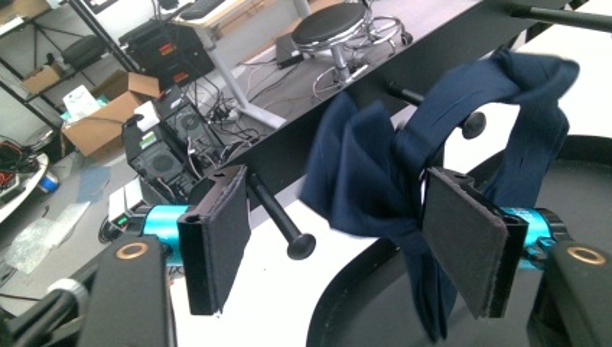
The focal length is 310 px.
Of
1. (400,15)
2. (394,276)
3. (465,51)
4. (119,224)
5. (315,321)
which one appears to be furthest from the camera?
(400,15)

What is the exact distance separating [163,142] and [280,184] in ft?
4.189

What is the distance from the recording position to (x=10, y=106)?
7.383 feet

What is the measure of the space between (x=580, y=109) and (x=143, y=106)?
1.576m

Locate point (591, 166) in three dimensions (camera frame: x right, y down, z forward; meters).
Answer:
(0.235, -0.005, 0.256)

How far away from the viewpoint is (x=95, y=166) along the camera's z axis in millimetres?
2157

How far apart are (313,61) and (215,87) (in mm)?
754

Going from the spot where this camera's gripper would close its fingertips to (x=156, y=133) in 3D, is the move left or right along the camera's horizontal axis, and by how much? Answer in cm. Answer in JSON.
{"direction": "left", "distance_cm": 62.9}

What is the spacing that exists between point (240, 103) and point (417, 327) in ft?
5.448

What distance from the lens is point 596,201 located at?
24.1cm

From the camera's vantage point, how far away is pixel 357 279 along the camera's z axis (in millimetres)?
262

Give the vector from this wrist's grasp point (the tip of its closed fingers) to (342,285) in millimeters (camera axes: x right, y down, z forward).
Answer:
(20, 84, 141)

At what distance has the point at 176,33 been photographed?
2.281m

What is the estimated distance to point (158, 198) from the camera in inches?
60.10

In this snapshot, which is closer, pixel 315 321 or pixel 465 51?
pixel 465 51

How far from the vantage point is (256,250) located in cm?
33.1

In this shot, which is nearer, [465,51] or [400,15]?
[465,51]

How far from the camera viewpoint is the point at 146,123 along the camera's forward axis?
1.351 meters

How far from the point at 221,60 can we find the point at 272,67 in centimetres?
68.8

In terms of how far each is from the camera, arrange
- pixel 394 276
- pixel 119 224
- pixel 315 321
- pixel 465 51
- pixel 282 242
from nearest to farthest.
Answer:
pixel 465 51 < pixel 315 321 < pixel 394 276 < pixel 282 242 < pixel 119 224

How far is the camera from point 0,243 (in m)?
1.923

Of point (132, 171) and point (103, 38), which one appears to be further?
point (103, 38)

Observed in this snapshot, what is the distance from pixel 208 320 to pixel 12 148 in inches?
112.76

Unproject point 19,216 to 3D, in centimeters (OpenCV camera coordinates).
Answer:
(-191.8, 28.4, 208.0)

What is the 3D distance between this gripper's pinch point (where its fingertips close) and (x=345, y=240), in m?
0.195

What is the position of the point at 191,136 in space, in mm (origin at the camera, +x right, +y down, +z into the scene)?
(-548, -176, 1491)

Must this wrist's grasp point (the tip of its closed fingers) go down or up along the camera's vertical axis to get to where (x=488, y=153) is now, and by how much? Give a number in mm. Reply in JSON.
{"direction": "up", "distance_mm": 27}
